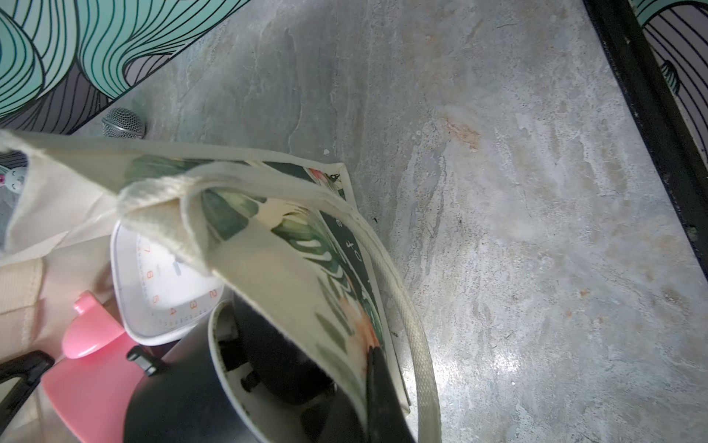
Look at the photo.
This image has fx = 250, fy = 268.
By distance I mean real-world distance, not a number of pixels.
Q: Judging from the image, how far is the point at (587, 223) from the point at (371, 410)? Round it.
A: 0.31 m
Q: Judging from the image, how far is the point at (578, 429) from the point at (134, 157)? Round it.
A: 0.42 m
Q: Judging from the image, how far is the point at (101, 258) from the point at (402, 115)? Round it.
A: 0.31 m
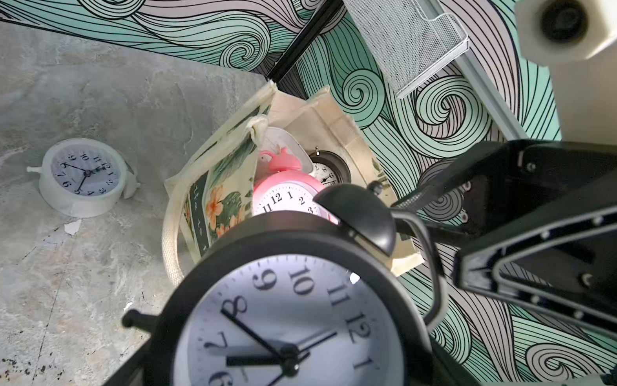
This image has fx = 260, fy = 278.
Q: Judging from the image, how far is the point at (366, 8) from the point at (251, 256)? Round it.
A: 0.66 m
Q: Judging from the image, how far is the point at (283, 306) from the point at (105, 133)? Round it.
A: 0.44 m
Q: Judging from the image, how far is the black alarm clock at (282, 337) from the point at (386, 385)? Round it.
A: 0.03 m
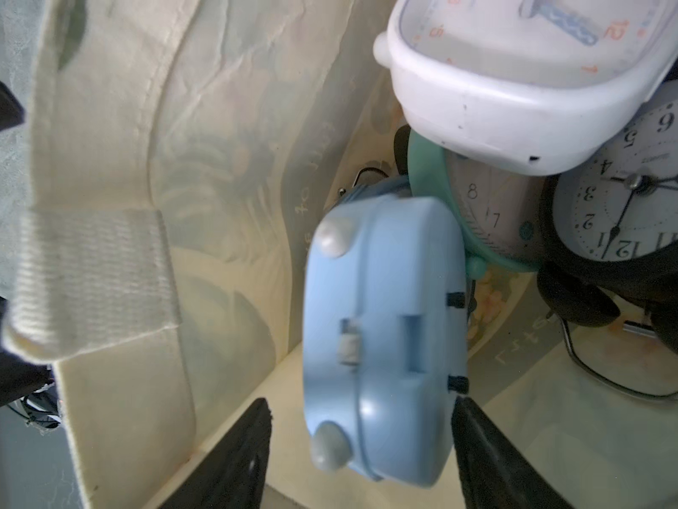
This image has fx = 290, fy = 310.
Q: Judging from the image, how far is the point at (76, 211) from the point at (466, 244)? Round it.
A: 0.15 m
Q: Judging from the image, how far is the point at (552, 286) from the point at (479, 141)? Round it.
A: 0.08 m
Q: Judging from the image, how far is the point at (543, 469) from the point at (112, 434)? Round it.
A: 0.15 m
